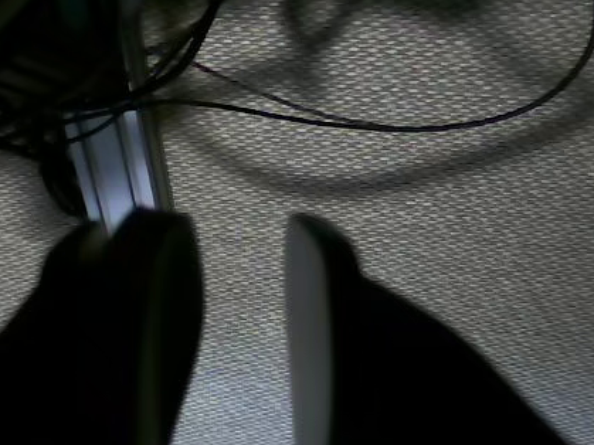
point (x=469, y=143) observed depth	657 millimetres.
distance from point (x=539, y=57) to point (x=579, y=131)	73 millimetres.
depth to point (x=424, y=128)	649 millimetres.
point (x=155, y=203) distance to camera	644 millimetres.
